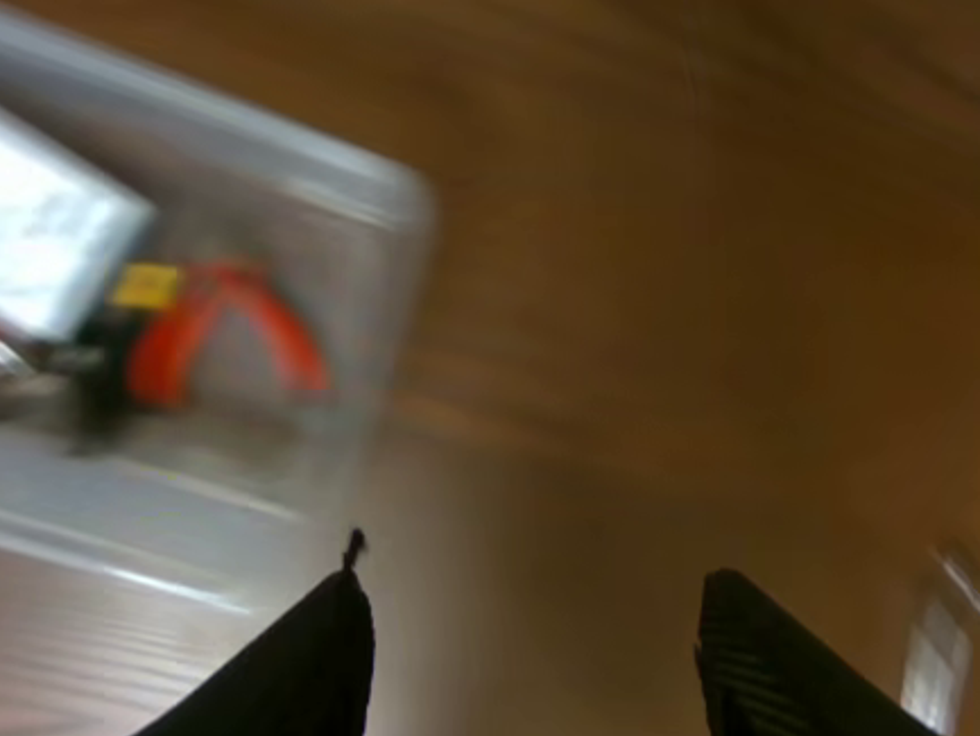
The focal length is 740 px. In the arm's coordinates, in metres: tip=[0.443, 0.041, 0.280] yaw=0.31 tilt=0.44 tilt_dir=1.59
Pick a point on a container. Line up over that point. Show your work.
Container: pixel (173, 512)
Going straight down, the gripper lands at: (458, 423)
Offset right in the image ≈ -0.144 m
Offset up in the image ≈ -0.045 m
Image right, in the arm's axes = (cos(yaw), sin(yaw)) = (cos(0.31), sin(0.31)) = (0.952, 0.305)
Image up, in the arm's axes = (-sin(yaw), cos(yaw)) = (-0.305, 0.952)
Move = offset right · image right + offset up · image up = -0.144 · (0.952, 0.305) + (-0.045) · (-0.305, 0.952) = (-0.123, -0.087) m
Goal = tip + move = (0.443, 0.041) + (-0.123, -0.087) = (0.320, -0.046) m
Distance to move = √((-0.123)² + (-0.087)²) = 0.151 m
Already lined up (within 0.02 m)? 0.151 ≥ 0.02, so no
